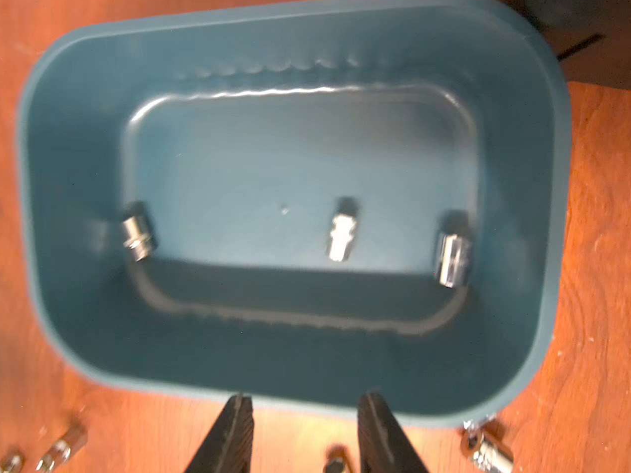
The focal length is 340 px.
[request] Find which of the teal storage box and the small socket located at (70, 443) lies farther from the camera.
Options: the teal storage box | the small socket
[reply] the small socket
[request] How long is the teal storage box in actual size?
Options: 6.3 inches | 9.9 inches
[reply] 9.9 inches
